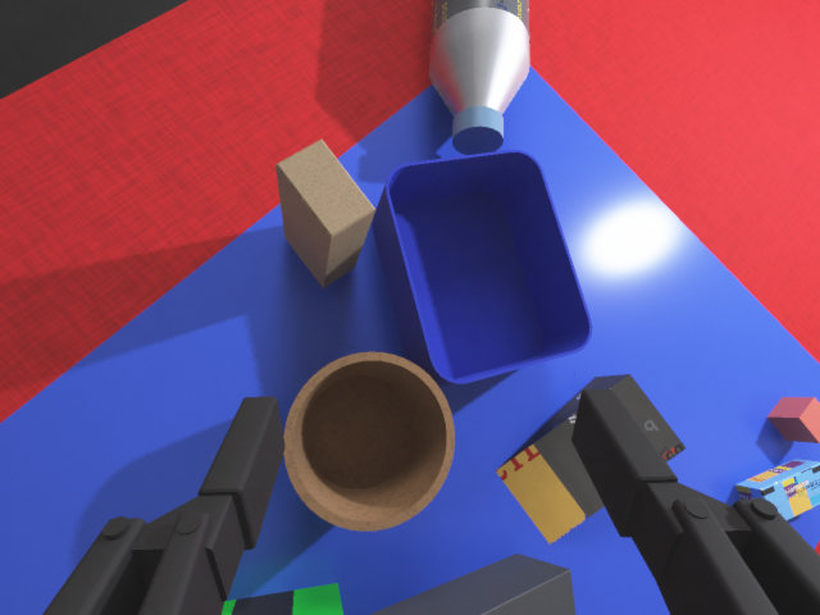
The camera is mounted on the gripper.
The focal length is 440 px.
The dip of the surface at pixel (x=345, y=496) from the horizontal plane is 84°.
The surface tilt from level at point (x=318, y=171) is 0°.
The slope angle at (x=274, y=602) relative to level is 90°.
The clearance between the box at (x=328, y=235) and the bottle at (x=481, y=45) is 9 centimetres.
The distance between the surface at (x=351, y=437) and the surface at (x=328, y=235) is 11 centimetres.
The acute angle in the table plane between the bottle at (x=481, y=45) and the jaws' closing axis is 86°.
